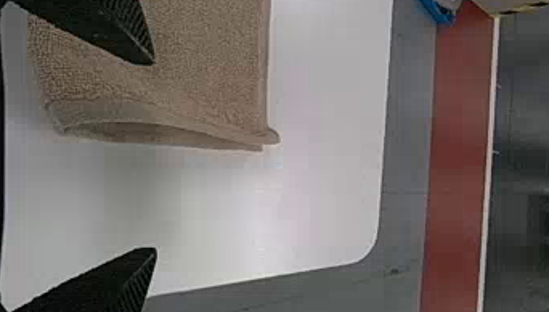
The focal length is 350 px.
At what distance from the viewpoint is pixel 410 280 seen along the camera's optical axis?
1.891 m

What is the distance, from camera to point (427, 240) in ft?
6.556

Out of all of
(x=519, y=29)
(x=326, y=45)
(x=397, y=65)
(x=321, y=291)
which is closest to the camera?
(x=326, y=45)

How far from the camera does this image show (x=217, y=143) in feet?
0.878

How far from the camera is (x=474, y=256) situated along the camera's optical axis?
7.951 feet

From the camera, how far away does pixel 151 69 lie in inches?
9.57

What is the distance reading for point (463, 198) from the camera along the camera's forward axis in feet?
7.474

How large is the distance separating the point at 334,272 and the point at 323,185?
1277 millimetres

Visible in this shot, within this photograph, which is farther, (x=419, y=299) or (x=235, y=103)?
(x=419, y=299)

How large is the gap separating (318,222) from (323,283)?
1.232 metres

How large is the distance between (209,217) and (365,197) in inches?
7.63

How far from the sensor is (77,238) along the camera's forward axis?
0.224 metres

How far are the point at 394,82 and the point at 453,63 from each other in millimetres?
688

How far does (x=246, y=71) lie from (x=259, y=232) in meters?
0.138

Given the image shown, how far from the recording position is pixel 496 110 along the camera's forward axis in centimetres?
261.0

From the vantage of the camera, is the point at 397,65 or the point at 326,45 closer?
the point at 326,45

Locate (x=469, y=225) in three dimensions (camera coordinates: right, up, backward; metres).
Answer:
(1.372, -0.492, -2.360)

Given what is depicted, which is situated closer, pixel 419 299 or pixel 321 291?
pixel 321 291

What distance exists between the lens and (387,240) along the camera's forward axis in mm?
1750

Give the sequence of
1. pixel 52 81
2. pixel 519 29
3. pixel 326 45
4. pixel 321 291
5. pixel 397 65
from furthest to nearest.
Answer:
pixel 519 29, pixel 397 65, pixel 321 291, pixel 326 45, pixel 52 81

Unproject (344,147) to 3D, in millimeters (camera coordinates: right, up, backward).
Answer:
(76, 10, -375)

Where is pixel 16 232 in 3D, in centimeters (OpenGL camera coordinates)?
(-14.5, -4.3, -20.4)

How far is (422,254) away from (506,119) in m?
1.565
